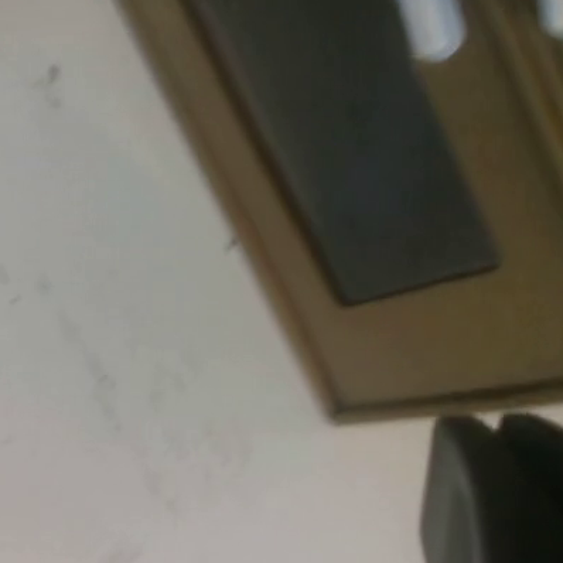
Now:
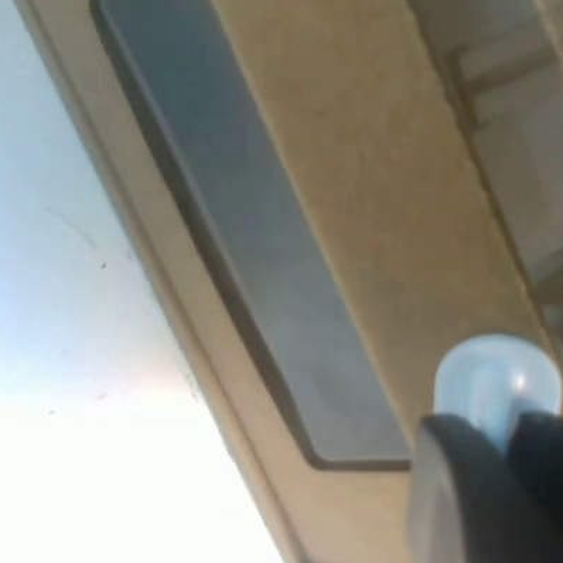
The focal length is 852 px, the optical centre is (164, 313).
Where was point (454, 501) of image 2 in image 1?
on the gripper
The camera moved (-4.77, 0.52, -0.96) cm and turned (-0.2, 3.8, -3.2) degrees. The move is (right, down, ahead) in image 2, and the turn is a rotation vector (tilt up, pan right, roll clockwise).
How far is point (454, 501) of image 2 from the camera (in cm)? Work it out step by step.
In image 1: it moves with the camera, so can't triangulate
Estimated depth ≈ 9.9 cm
